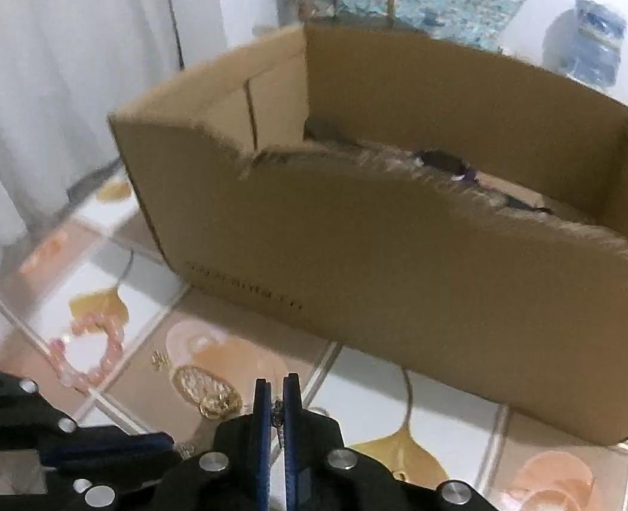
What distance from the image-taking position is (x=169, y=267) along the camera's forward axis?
219mm

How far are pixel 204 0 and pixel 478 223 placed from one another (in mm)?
1695

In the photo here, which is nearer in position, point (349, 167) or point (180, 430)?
point (349, 167)

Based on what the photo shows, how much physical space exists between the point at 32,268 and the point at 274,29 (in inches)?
74.41

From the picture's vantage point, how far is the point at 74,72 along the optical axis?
994 millimetres

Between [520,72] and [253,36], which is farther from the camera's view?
[253,36]

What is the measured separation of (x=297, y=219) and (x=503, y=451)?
0.480ft

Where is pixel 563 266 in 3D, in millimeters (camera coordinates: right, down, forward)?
(79, 1, 97)

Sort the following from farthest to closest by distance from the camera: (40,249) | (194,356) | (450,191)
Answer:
(40,249) > (194,356) > (450,191)

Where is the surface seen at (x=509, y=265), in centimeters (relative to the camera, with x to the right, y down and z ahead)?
(6.4, 0.1, 10.7)

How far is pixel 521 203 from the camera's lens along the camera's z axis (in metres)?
0.269

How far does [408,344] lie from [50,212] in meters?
1.344

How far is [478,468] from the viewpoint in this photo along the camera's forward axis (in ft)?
0.458

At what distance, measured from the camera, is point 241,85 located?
228 millimetres

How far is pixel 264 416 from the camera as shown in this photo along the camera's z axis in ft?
0.312

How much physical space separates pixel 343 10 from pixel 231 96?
1.775 metres

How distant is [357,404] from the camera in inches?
6.55

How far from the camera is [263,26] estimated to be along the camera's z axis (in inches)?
62.86

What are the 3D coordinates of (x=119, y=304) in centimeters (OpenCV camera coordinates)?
(-12.5, 2.9, 21.1)

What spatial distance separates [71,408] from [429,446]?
0.623 feet

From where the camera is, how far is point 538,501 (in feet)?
0.404

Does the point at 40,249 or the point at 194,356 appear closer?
the point at 194,356

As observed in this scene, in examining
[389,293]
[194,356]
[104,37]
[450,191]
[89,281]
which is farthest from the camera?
[104,37]
